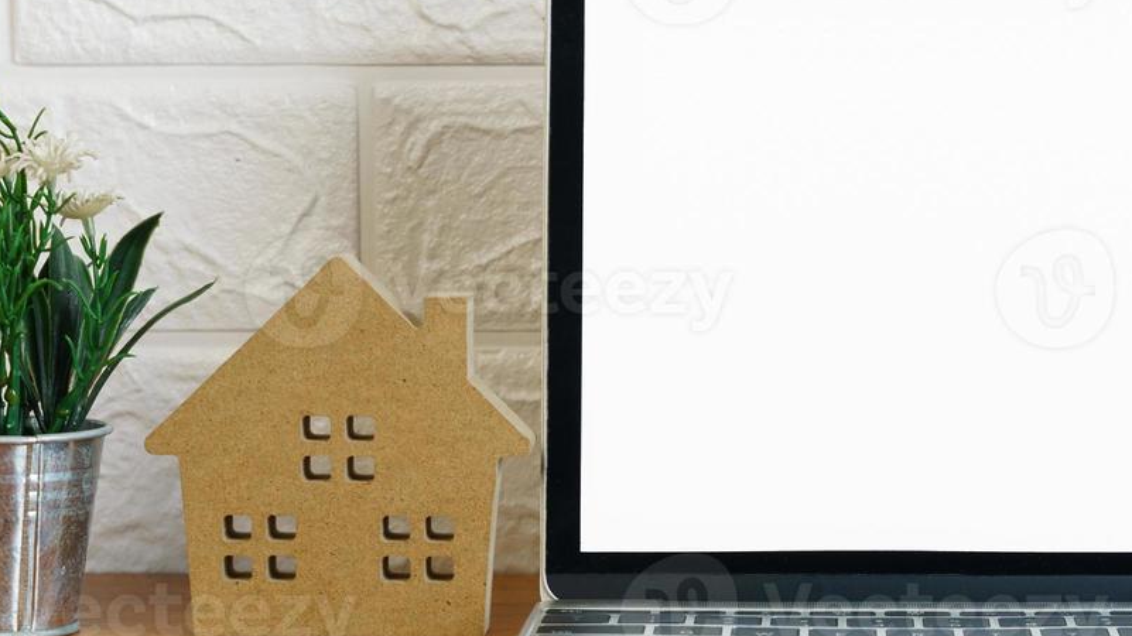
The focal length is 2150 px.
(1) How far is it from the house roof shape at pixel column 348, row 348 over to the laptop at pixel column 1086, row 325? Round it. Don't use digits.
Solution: nineteen centimetres
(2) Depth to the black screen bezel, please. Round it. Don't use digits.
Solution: fifty-four centimetres
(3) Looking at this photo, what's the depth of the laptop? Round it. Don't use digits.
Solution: fifty-five centimetres
